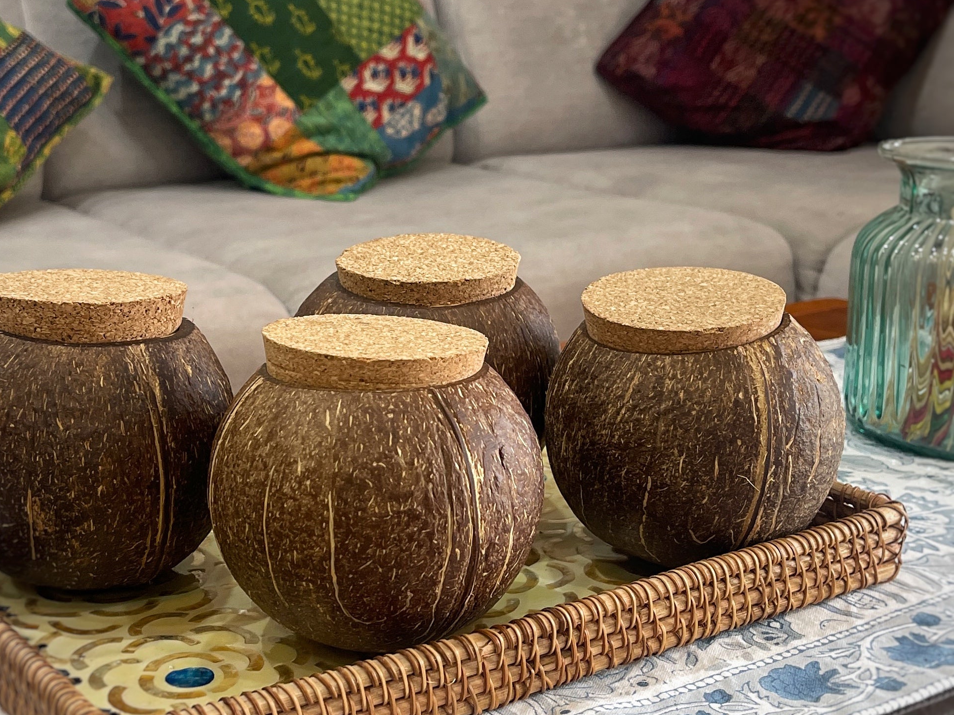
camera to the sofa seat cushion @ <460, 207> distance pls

1.596 metres.

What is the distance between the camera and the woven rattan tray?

0.665 metres.

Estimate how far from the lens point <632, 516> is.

It's about 0.757 metres away.

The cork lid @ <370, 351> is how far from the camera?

Maybe 0.668 metres.

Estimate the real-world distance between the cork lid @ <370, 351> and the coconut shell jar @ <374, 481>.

It's about 0.047 metres.

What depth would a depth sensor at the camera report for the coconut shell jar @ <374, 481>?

Depth: 0.656 metres.

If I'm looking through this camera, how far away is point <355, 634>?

0.689 metres, roughly.

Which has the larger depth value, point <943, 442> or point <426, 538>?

Point <943, 442>, by depth.

